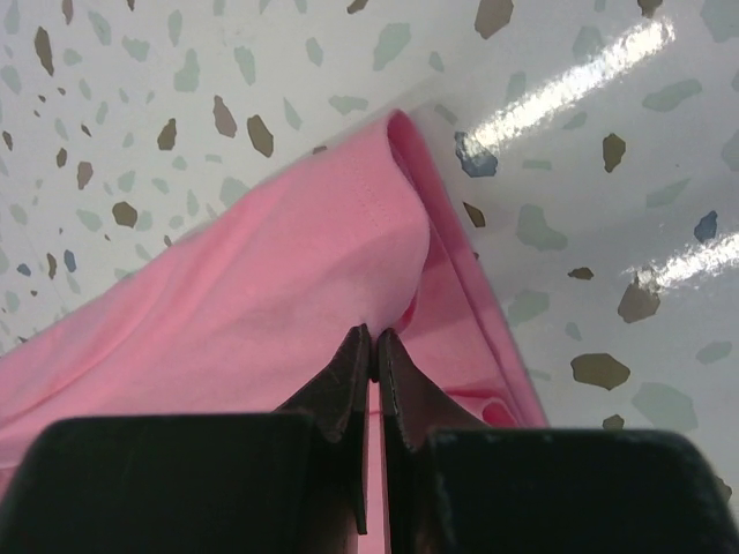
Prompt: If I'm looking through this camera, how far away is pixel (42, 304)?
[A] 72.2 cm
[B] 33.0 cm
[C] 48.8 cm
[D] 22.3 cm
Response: B

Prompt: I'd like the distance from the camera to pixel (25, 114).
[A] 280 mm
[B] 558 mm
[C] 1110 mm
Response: A

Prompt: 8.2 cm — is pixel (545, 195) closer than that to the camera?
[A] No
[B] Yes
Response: A

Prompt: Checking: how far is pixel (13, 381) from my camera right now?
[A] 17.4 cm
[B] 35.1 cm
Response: B

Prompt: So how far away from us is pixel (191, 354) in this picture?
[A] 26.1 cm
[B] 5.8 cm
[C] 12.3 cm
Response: A

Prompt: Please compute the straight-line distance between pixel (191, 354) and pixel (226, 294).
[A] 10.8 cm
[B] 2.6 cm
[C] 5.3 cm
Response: C

